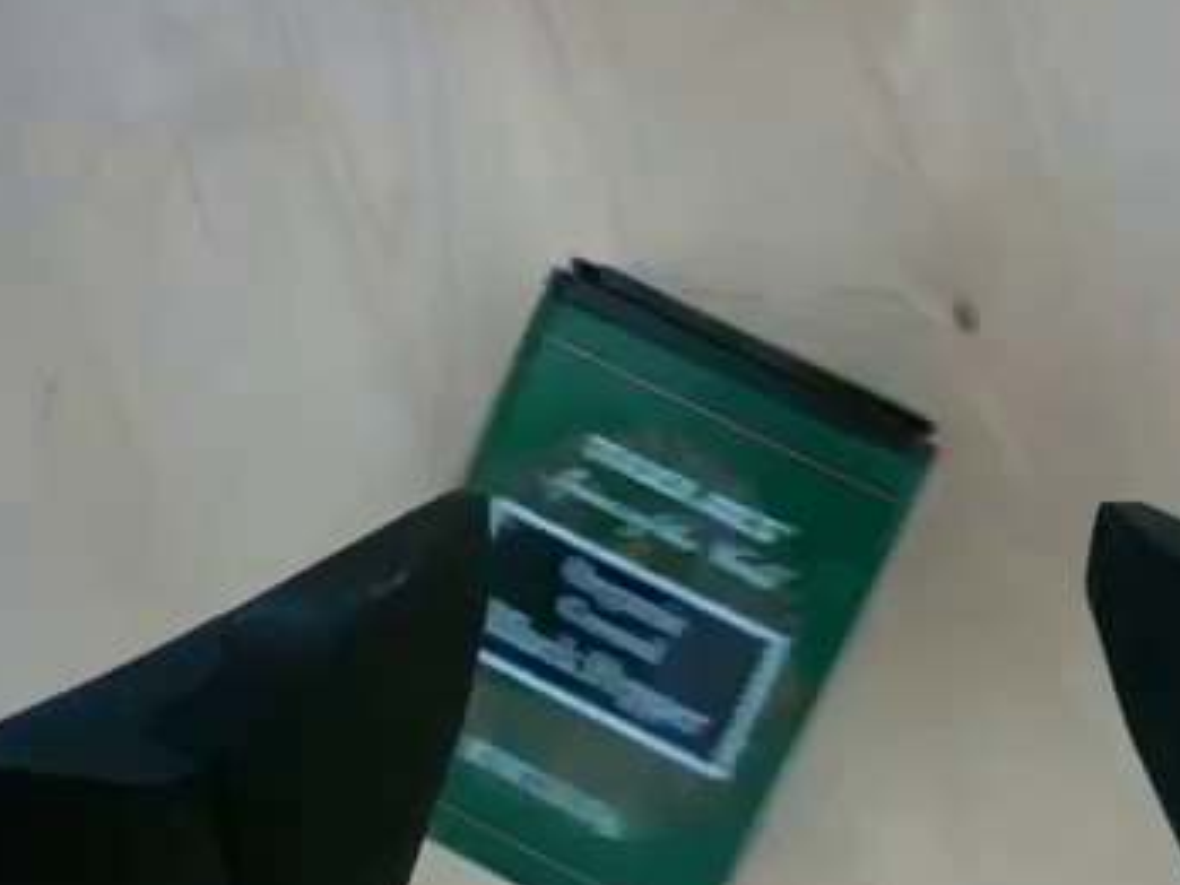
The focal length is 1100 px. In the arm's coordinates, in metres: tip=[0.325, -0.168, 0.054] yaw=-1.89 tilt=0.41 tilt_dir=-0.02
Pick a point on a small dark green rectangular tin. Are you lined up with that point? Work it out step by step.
Small dark green rectangular tin: at (700, 476)
Where the gripper would land: (803, 523)
Offset right in the image ≈ -0.014 m
Offset up in the image ≈ 0.006 m
Image right, in the arm's axes = (cos(yaw), sin(yaw)) = (cos(-1.89), sin(-1.89)) = (-0.314, -0.949)
Image up, in the arm's axes = (-sin(yaw), cos(yaw)) = (0.949, -0.314)
Move = offset right × image right + offset up × image up = -0.014 × (-0.314, -0.949) + 0.006 × (0.949, -0.314) = (0.010, 0.011) m
New position = tip + move = (0.325, -0.168) + (0.010, 0.011) = (0.335, -0.157) m
Length of the move = √(0.010² + 0.011²) = 0.015 m
Lined up (within 0.02 m)? 0.015 < 0.02, so yes
